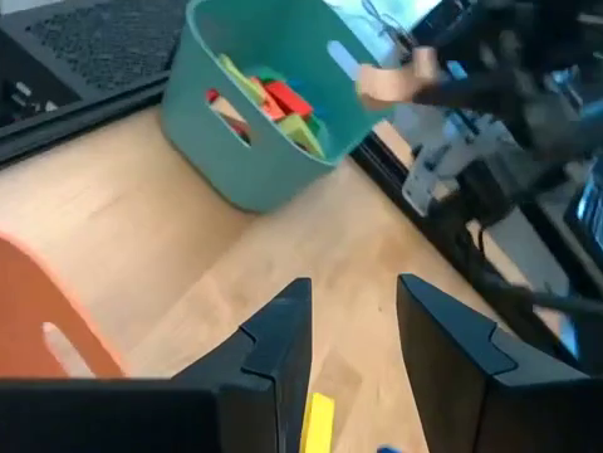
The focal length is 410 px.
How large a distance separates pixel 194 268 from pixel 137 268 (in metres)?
0.048

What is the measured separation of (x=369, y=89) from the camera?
32.8 centimetres

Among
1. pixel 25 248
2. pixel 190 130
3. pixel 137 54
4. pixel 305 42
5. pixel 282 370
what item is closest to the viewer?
pixel 282 370

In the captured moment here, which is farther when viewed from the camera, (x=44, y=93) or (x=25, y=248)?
(x=44, y=93)

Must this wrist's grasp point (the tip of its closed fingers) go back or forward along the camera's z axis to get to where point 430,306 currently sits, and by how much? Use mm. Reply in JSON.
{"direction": "back", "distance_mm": 25}

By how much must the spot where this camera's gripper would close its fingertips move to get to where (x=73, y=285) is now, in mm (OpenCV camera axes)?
(-176, 22, 185)

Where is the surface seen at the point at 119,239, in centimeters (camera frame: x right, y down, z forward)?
(-14.6, 1.1, 33.1)

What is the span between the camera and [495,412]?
0.195 feet

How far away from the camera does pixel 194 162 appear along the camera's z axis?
0.409 meters

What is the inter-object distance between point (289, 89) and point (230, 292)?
279 mm

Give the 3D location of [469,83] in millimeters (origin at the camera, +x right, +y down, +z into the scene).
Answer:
(127, -108, 303)

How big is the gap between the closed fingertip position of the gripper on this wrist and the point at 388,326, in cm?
39.0

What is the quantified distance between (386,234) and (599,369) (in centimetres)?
43.2

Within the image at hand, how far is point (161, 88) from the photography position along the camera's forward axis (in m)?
0.415

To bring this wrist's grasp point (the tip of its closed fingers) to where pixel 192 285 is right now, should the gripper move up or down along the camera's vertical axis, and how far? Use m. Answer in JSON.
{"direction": "down", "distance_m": 0.030}

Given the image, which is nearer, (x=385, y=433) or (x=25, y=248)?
(x=25, y=248)

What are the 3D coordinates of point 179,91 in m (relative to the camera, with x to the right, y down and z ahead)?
(-0.110, -0.121, 0.370)

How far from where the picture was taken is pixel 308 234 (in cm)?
47.0

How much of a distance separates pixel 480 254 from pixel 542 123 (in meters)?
0.421

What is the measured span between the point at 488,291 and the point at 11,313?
0.618 meters

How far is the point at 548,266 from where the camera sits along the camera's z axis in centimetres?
89.7

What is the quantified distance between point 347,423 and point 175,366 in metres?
0.172

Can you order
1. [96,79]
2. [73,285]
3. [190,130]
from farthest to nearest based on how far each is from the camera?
[96,79]
[190,130]
[73,285]

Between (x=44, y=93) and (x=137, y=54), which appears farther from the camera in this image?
(x=137, y=54)

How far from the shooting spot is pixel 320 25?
1.729ft

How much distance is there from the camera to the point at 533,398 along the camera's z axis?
0.051 metres

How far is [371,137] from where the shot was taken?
65.1 cm
